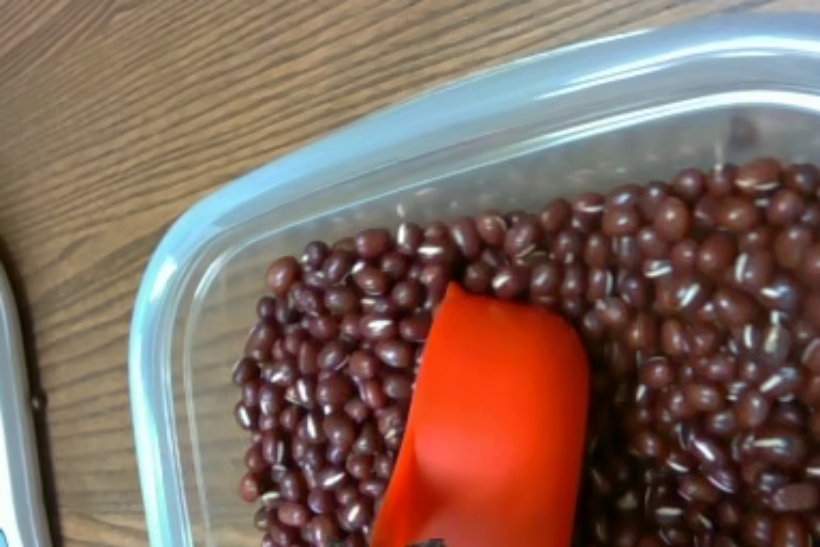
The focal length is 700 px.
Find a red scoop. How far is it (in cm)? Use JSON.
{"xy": [490, 460], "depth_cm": 11.5}
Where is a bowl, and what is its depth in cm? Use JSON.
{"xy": [571, 124], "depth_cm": 10.2}
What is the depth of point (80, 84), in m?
0.29
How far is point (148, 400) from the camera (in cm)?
15.1
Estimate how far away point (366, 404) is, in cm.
14.7
